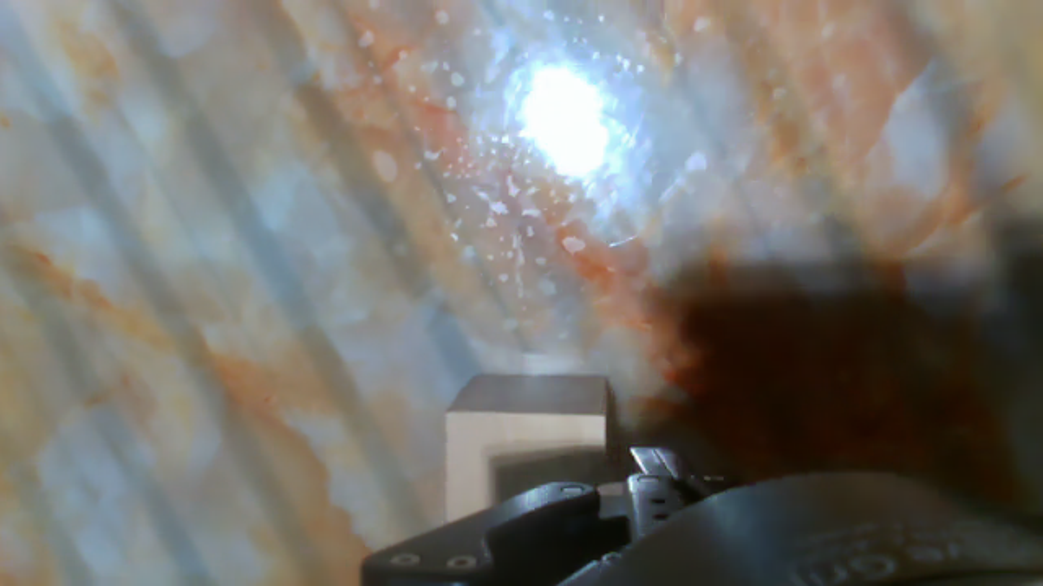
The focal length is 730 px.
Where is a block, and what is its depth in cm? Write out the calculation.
Position in the image: (527, 422)
Edge pixels: (447, 447), (607, 447)
Size in pixels = 607 - 447 = 160 px
Actual size ≈ 4.7 cm
Distance = focal length × actual size / size in pixels = 730 × 4.7 / 160 = 21.4 cm
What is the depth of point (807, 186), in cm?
24.6
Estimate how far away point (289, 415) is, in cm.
27.8
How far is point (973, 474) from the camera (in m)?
0.253
